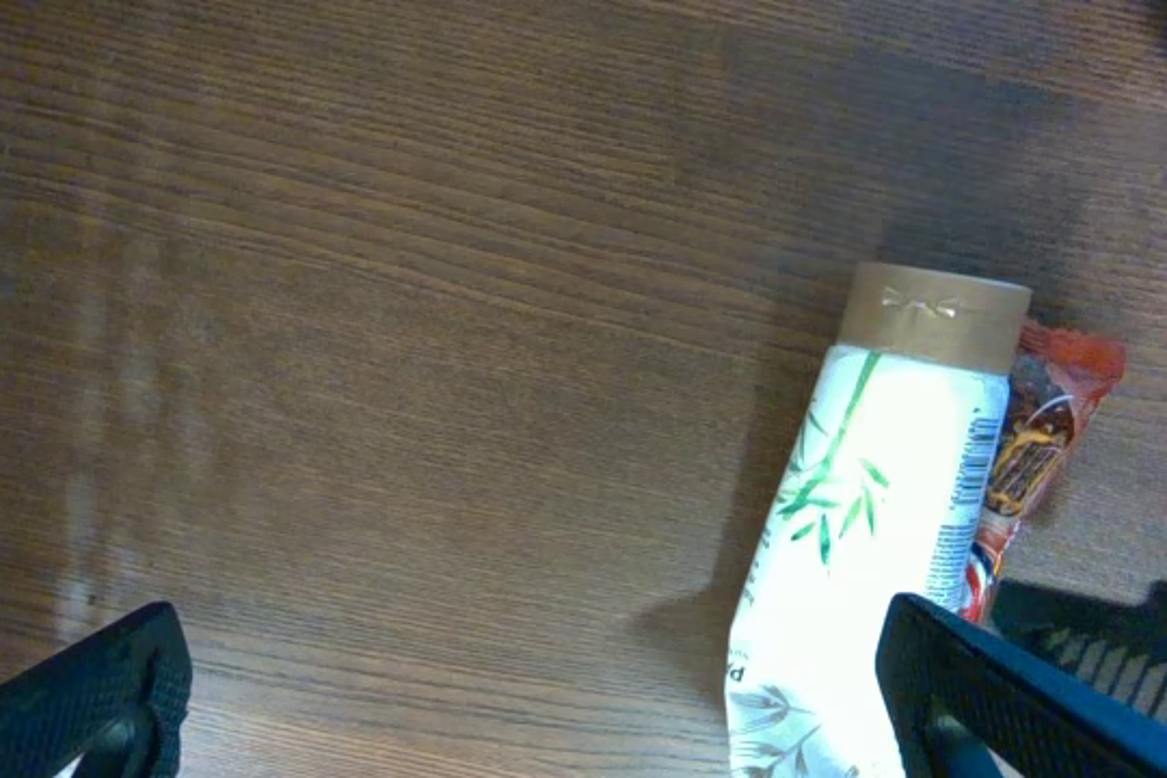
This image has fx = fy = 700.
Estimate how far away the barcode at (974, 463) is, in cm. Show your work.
Actual span ≈ 2.5 cm
Opposite edges: (964, 505), (986, 419)
Apparent span = √((986 - 964)² + (505 - 419)²) = 89 px
Depth = focal length · actual span / apparent span = 700 · 2.5 / 89 = 19.7 cm
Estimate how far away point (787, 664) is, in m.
0.226
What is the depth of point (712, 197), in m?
0.238
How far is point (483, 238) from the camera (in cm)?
24.3
